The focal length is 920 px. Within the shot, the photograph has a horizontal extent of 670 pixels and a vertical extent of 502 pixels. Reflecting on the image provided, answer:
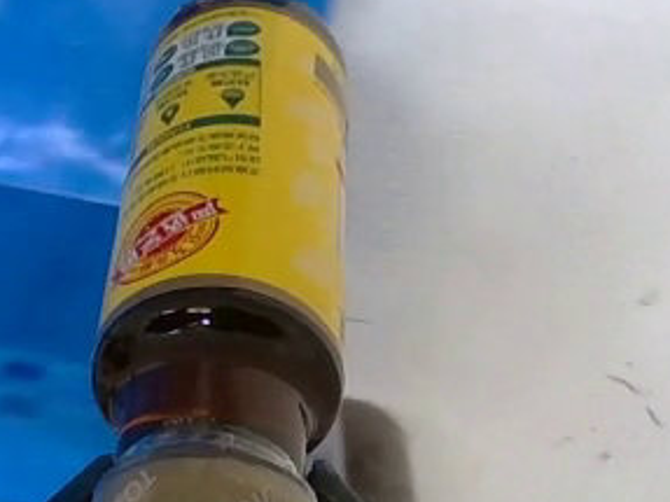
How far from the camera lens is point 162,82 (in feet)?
0.622

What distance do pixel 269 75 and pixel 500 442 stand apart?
24.9 centimetres

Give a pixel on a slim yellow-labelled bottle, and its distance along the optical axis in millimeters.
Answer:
[222, 187], 157 millimeters

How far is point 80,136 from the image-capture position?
1.067 ft

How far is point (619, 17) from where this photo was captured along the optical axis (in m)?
0.322

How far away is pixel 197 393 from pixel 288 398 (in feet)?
0.047

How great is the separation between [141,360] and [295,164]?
0.162 ft

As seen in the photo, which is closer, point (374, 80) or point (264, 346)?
point (264, 346)

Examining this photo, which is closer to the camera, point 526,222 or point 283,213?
point 283,213

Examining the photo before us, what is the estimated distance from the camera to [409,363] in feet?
1.219

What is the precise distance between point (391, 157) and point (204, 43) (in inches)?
6.03

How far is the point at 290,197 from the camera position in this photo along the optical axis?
16.1cm

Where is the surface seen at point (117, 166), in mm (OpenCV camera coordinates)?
(-78, -30, 330)

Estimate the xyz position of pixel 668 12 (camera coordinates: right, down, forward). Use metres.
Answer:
(0.109, -0.077, 0.323)

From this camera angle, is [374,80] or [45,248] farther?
[374,80]

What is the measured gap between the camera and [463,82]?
12.92 inches

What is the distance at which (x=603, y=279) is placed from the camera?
1.181ft

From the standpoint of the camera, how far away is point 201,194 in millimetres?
156
